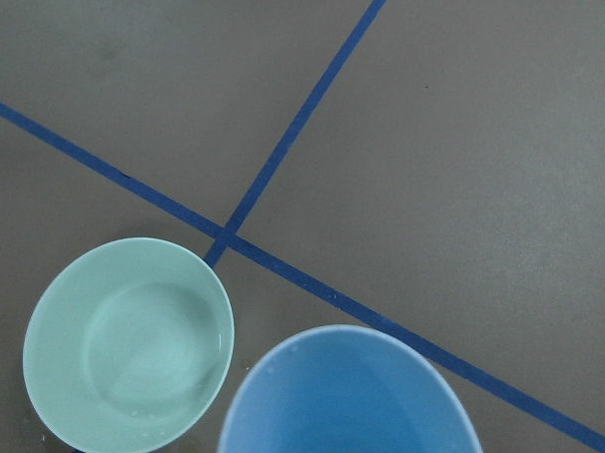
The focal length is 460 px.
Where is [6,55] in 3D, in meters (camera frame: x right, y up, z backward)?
(-0.255, 0.148, -0.393)

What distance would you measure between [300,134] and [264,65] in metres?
0.072

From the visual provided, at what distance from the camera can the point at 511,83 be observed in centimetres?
36.4

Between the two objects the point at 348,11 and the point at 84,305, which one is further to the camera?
the point at 348,11

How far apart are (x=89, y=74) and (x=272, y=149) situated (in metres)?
0.172

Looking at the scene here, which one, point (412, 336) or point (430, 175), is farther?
point (430, 175)

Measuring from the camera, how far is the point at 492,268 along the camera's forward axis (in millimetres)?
313

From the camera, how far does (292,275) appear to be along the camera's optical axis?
31.5 centimetres

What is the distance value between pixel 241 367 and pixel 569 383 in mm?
206

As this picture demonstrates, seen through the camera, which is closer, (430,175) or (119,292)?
(119,292)

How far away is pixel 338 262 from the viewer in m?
0.318

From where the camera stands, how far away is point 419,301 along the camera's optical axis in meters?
0.307

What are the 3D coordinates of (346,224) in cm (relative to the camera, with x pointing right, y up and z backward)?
(3.2, 0.2, -32.7)

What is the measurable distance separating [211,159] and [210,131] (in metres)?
0.025

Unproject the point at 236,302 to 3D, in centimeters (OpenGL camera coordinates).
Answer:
(-4.5, -5.1, -31.0)

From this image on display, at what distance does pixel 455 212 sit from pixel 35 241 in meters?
0.301

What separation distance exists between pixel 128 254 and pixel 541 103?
0.322 metres

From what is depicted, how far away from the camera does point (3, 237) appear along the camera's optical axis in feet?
1.090

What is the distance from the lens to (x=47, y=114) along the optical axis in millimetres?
370

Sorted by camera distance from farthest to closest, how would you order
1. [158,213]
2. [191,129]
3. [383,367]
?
[191,129] → [158,213] → [383,367]

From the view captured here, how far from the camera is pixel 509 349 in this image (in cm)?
29.4

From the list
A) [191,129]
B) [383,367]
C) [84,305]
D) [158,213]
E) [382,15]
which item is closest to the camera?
[383,367]

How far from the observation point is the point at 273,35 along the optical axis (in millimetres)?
388
